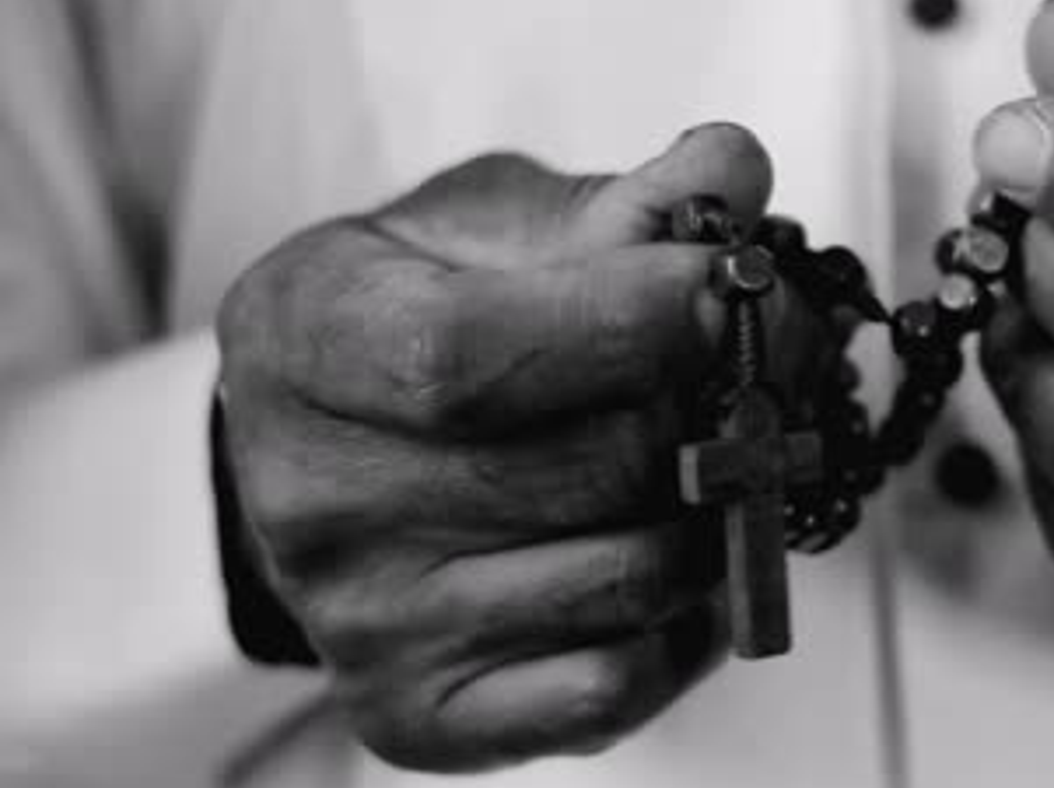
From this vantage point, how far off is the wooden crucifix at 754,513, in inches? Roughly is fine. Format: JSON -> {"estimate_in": 13}
